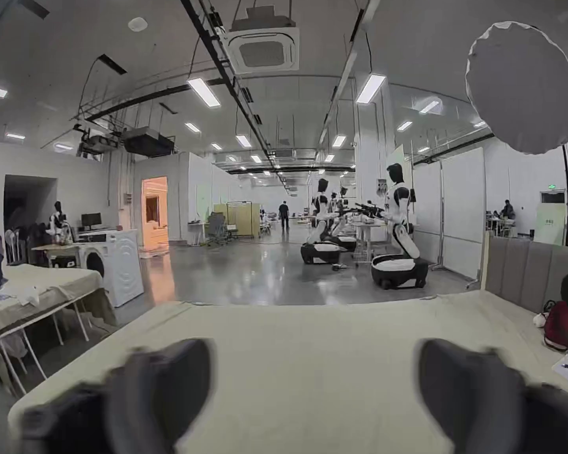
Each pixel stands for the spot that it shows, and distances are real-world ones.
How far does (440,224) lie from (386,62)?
4.747 metres

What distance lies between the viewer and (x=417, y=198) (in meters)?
3.722

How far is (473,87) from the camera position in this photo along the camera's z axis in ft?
3.065

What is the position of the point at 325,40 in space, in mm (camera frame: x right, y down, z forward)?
(787, -4429, 4052)

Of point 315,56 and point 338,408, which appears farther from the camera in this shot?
point 315,56

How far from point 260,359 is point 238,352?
3.57 inches

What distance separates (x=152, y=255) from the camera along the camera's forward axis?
5317 millimetres

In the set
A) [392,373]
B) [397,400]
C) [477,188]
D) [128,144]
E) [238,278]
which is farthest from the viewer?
[128,144]

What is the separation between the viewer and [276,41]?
2.359 m

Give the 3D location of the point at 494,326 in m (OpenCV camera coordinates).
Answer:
(0.872, 0.416, 0.589)

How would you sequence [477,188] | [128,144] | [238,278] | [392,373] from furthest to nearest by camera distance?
[128,144] > [238,278] > [477,188] > [392,373]

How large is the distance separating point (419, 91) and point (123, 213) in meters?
10.644

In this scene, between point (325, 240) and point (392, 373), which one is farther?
point (325, 240)

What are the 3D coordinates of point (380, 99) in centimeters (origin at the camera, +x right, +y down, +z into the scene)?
(269.3, -381.6, 552.8)

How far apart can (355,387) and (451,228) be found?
3197 mm

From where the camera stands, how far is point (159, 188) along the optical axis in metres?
6.924

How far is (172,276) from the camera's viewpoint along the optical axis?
3.526 meters

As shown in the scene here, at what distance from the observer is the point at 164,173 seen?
6.747 metres

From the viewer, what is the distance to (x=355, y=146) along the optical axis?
5.953 meters

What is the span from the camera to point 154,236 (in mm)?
6980

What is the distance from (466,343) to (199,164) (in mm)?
7991

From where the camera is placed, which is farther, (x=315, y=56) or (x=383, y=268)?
(x=315, y=56)

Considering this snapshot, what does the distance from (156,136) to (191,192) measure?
209.1 cm
